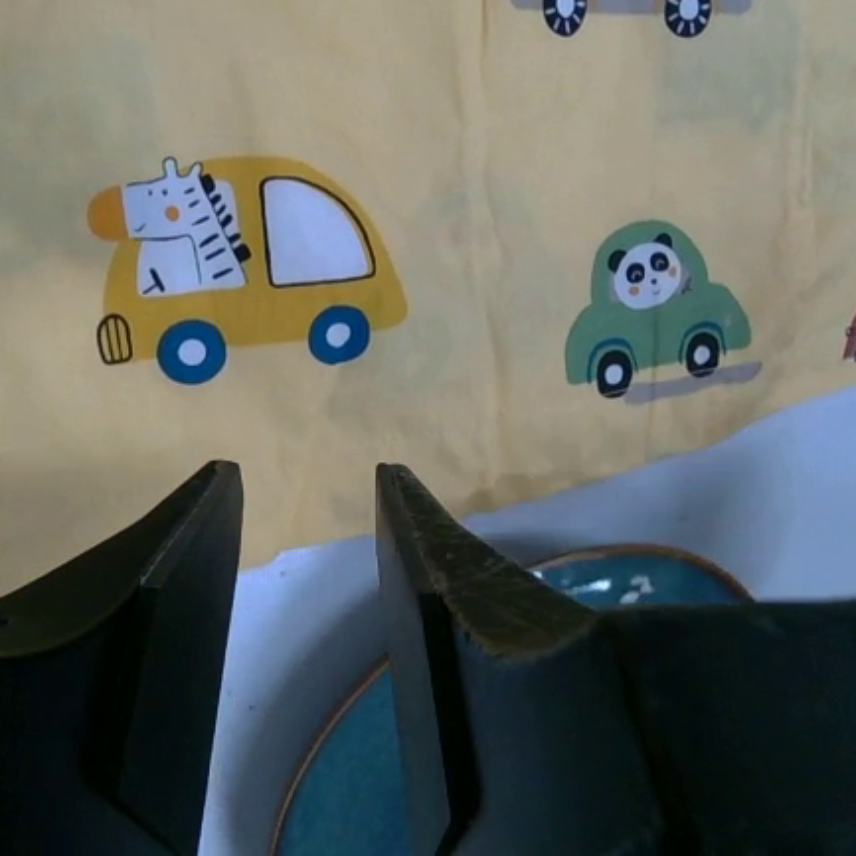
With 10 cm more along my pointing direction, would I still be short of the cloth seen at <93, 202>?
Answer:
No.
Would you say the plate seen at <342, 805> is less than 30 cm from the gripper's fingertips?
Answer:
Yes.
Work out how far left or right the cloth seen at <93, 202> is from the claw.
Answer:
Left 5 cm.
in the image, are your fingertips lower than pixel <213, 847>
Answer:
No.
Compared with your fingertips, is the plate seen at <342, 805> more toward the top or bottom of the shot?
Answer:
Bottom.
